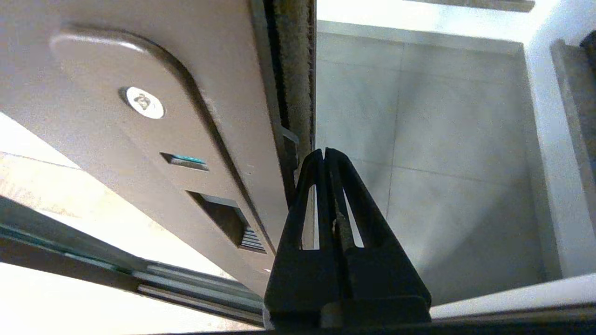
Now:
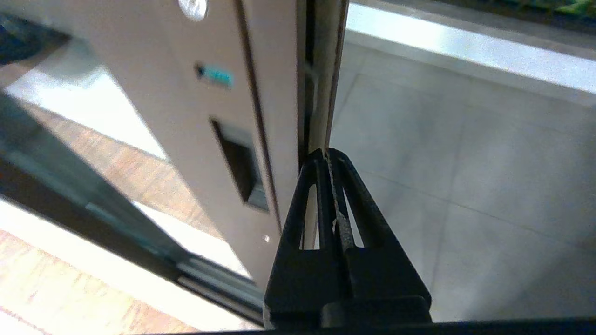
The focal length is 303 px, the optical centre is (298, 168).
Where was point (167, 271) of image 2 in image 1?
[126, 278]
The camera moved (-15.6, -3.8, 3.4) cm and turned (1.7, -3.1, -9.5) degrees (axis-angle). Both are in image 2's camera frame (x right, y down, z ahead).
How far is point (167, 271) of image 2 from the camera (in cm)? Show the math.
Same point in image 1: (126, 278)
Lens distortion: small
Without the rotation = (126, 278) rotated by (-1.7, 3.1, 9.5) degrees = (129, 257)
Shift in x = 129 - 167 = -38 px
Pixels from centre = 129 - 298 = -169 px
Depth = (focal length × move right - pixels from centre × move ahead) / shift = (303 × (-15.6) - (-169) × 3.4) / (-38) = (-4726.8 - (-574.6)) / (-38) = -4152.2 / (-38) = 109.3 cm
